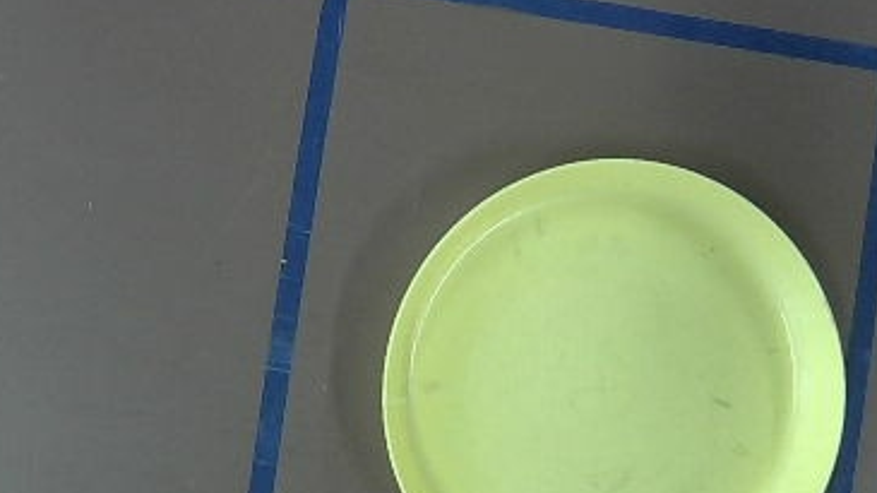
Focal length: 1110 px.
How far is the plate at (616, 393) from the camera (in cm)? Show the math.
True span: about 18.5 cm
Edge pixels: (383, 395), (844, 395)
Apparent span = 844 - 383 = 461 px
Depth = focal length * true span / apparent span = 1110 * 18.5 / 461 = 44.5 cm
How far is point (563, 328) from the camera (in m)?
0.446
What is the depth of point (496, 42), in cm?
44.6
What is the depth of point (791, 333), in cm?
44.8
